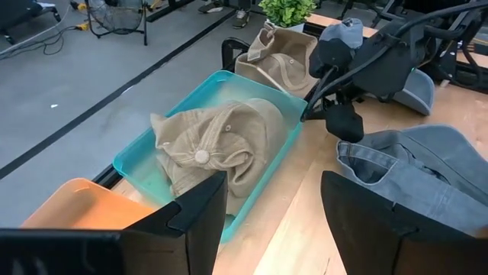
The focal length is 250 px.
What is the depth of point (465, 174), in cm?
36.5
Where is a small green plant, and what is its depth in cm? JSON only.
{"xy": [287, 12], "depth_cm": 54.9}
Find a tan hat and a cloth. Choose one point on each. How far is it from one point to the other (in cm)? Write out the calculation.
Tan hat: at (226, 137), depth ≈ 30.8 cm
Cloth: at (282, 46), depth ≈ 54.9 cm
Offset in the image plane ≈ 23.0 cm
Depth offset = 54.9 - 30.8 = 24.1 cm
Straight-line distance = √(offset in the image plane² + depth offset²) = √(23.0² + 24.1²) = 33.3 cm
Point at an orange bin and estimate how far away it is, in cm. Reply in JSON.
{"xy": [84, 206], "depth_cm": 32.2}
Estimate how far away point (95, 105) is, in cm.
181.0
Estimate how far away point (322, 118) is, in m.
0.408
